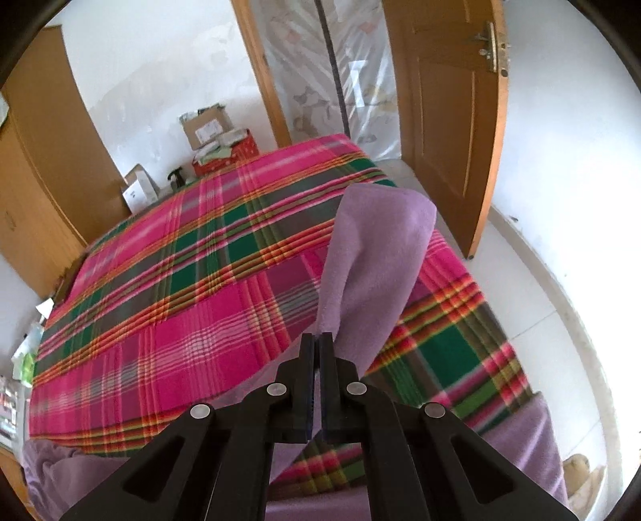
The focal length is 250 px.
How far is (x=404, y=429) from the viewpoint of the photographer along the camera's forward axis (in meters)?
0.07

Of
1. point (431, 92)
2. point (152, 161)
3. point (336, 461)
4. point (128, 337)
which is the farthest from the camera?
point (152, 161)

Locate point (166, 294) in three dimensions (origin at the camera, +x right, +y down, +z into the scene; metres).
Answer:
(-0.177, 0.022, 0.247)

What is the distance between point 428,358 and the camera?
0.15 meters

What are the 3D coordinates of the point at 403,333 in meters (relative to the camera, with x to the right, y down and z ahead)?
(0.061, 0.042, 0.169)

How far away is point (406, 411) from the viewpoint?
0.07 metres

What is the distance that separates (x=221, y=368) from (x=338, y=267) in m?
0.12

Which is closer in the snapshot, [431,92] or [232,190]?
[232,190]

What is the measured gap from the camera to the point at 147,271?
0.947ft

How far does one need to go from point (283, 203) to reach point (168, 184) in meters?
1.30

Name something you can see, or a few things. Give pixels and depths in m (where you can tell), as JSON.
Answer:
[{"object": "wooden door", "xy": [444, 100], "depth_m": 0.760}, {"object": "purple sleeve", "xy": [376, 272]}, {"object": "wardrobe", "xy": [40, 180]}, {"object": "plaid cover", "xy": [180, 288], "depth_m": 0.248}]

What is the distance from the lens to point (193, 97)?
0.88m

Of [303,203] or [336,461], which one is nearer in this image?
[336,461]

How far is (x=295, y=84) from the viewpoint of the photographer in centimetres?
116.3

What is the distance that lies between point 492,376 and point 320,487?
5.38 inches

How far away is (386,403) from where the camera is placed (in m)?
0.07

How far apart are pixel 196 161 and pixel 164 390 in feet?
3.68

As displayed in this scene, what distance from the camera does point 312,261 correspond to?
23.0 cm
